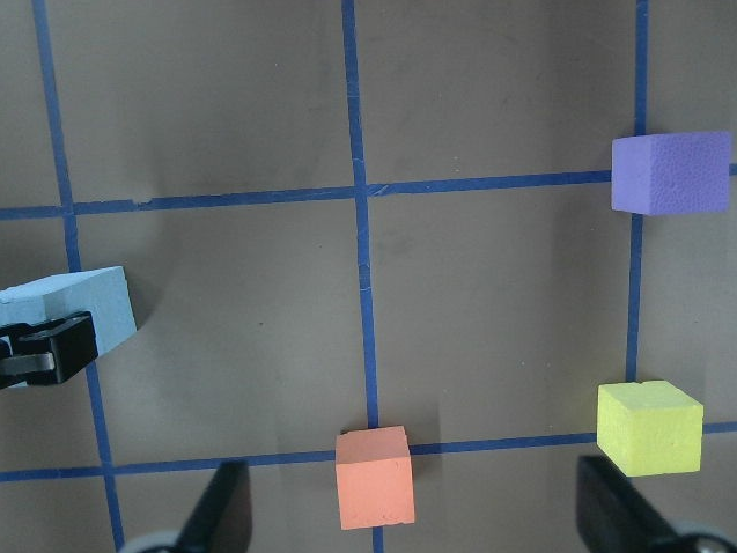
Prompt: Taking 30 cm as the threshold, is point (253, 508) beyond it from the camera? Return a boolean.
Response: true

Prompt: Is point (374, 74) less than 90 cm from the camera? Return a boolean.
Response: true

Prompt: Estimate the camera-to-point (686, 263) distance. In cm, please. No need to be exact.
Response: 47

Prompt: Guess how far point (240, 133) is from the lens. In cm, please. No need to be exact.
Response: 44

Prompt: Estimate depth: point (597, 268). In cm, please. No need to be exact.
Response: 47

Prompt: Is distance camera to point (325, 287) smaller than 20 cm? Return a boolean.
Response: false

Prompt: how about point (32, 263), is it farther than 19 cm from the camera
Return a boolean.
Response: true

